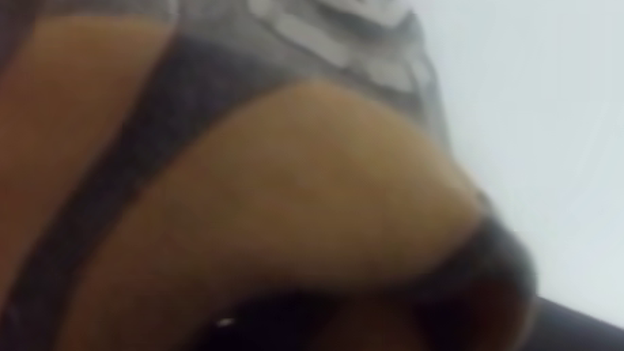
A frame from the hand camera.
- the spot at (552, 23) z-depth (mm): 327
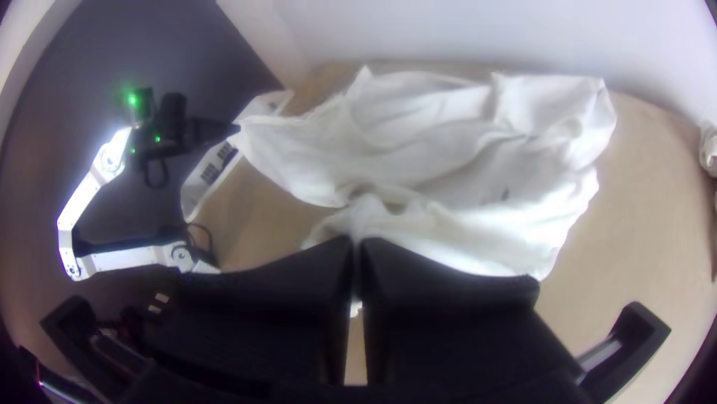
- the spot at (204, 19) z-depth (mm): 1182
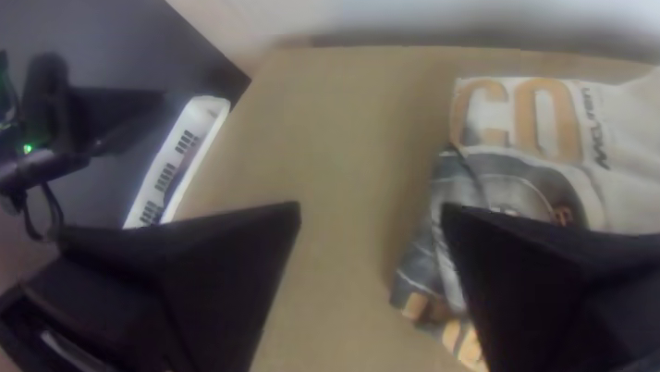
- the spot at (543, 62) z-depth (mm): 262
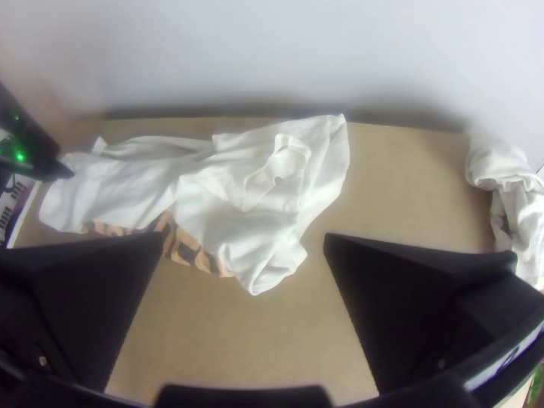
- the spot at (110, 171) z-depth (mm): 433
